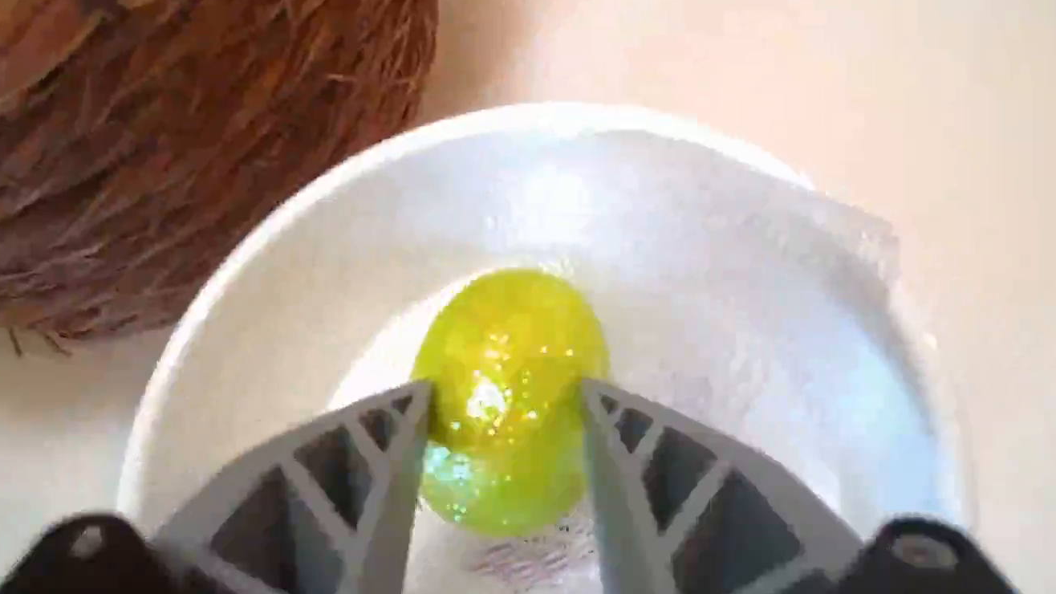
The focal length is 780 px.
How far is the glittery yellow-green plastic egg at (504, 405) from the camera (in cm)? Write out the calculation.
Physical size ≈ 4.3 cm
Endpoints: (480, 531), (530, 269)
Apparent size = √((530 - 480)² + (531 - 269)²) = 267 px
Distance = focal length · physical size / apparent size = 780 · 4.3 / 267 = 12.6 cm
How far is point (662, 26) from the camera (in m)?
0.242
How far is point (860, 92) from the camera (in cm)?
20.9
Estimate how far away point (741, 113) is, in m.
0.214
